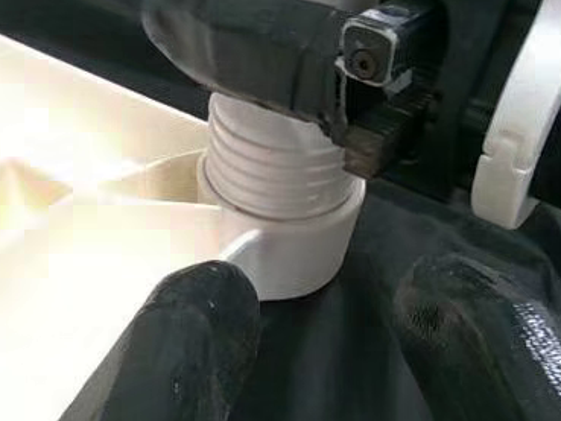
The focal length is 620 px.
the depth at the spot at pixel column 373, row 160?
12.9 cm

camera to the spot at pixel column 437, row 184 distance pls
13.5 cm

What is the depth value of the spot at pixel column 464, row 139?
12.6 cm

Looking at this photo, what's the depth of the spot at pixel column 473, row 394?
6.8 cm

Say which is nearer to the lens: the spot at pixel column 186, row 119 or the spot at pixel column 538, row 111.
the spot at pixel column 538, row 111

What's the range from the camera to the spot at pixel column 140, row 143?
21.4 cm

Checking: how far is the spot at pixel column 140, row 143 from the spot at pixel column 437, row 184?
11.5 cm

